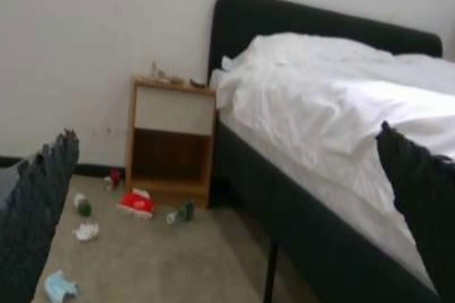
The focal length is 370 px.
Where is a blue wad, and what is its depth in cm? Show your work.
Location: (61, 288)
Endpoints: (48, 299), (68, 279)
Apparent size = √((68 - 48)² + (299 - 279)²) = 28 px
True size ≈ 7.9 cm
Depth = focal length · true size / apparent size = 370 · 7.9 / 28 = 104.4 cm
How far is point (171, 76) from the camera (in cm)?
187.7
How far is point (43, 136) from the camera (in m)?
1.909
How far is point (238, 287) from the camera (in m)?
1.240
